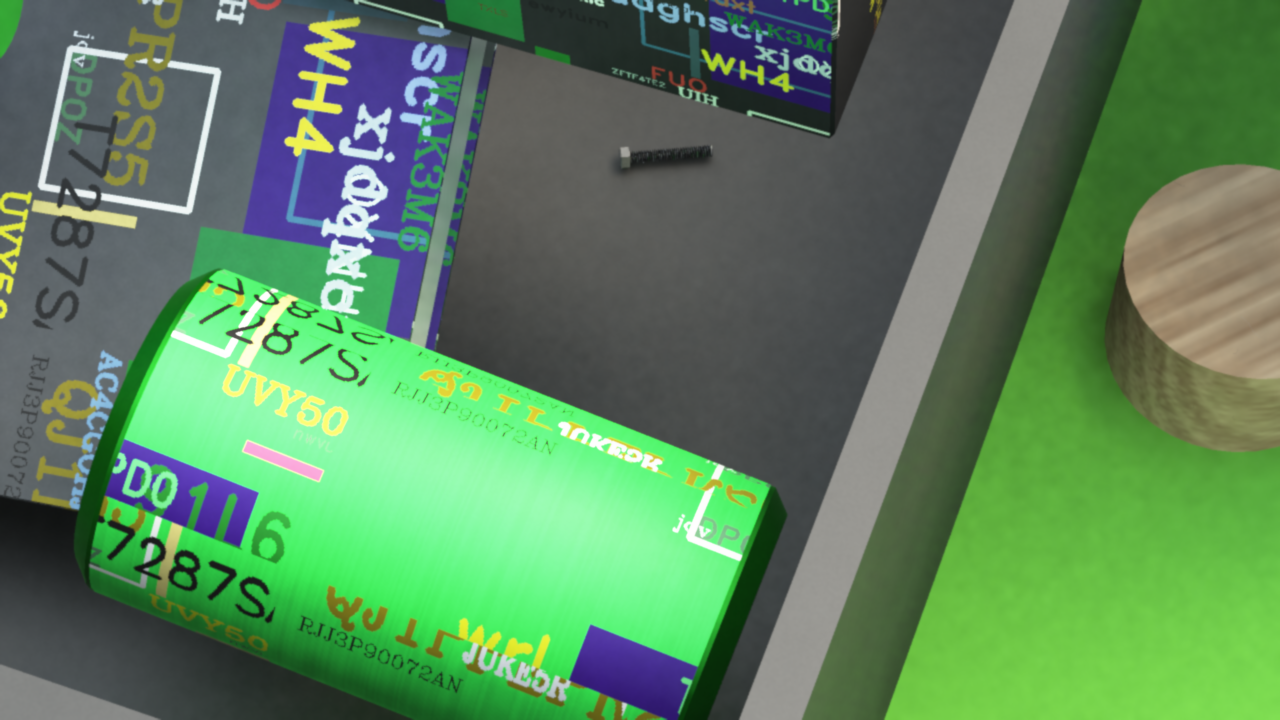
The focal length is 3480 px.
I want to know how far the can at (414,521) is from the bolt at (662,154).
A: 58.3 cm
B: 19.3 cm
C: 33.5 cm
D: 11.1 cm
B: 19.3 cm
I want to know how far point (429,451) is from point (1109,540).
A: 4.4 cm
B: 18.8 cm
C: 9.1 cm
B: 18.8 cm
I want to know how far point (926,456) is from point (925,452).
0.5 cm
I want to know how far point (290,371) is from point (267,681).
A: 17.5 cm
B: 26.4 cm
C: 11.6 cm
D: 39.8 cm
C: 11.6 cm
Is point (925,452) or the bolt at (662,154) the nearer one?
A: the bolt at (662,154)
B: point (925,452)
B: point (925,452)
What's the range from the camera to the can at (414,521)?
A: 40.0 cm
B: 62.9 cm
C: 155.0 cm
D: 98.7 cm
B: 62.9 cm
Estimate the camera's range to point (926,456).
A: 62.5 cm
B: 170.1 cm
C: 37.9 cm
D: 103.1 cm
A: 62.5 cm
